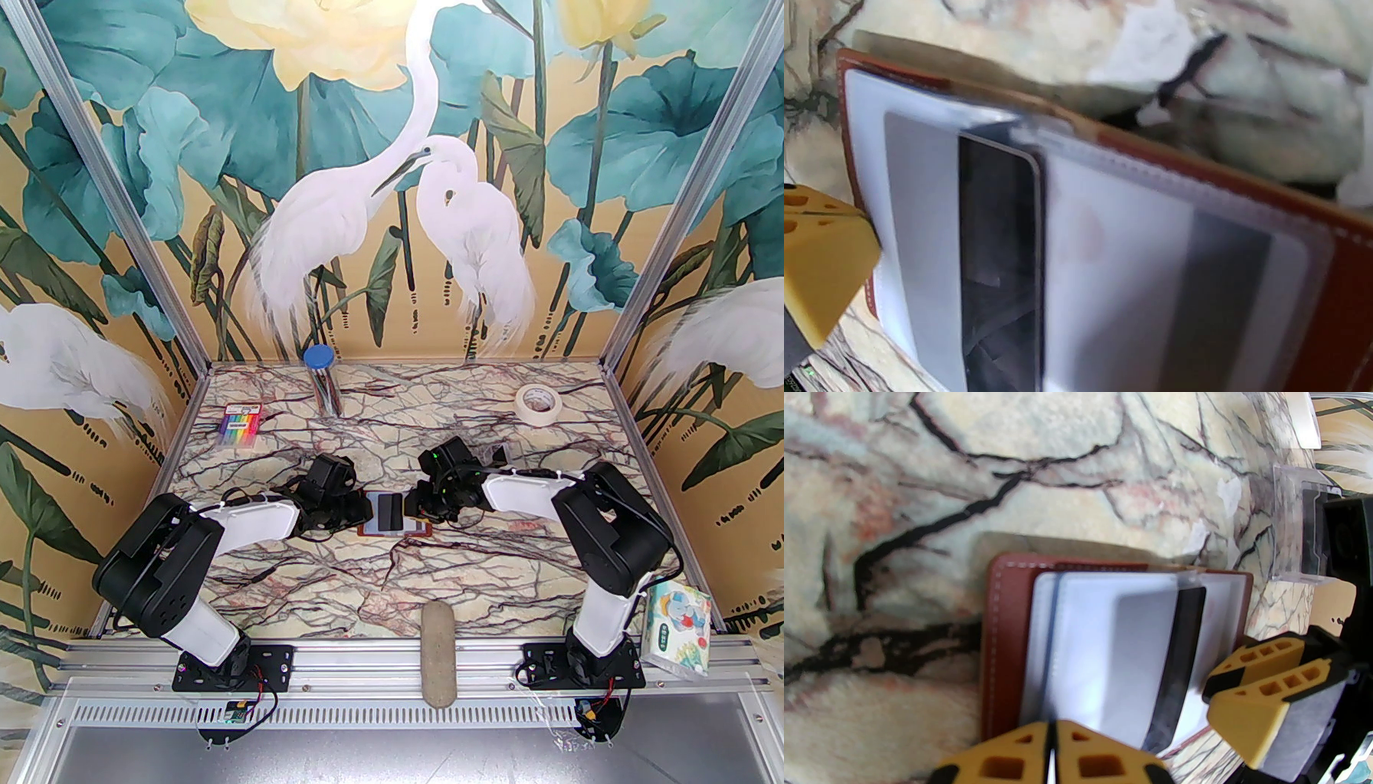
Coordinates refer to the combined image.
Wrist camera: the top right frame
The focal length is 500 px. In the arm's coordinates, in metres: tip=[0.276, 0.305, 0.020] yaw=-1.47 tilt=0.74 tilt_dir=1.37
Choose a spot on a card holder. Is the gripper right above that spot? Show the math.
Card holder: at (1358, 288)
Spot straight below the gripper: (1085, 361)
Gap right in the image ≈ 0.048 m
Gap up in the image ≈ 0.035 m
Image right, in the arm's axes = (cos(yaw), sin(yaw)) = (cos(-1.47), sin(-1.47)) = (0.101, -0.995)
Image up, in the arm's axes = (-sin(yaw), cos(yaw)) = (0.995, 0.101)
Move = gap right × image right + gap up × image up = 0.048 × (0.101, -0.995) + 0.035 × (0.995, 0.101) = (0.040, -0.044) m
New position = tip + move = (0.276, 0.305) + (0.040, -0.044) = (0.316, 0.261) m
Distance to move = √(0.040² + (-0.044)²) = 0.059 m
Lined up (within 0.02 m)? 0.059 ≥ 0.02, so no
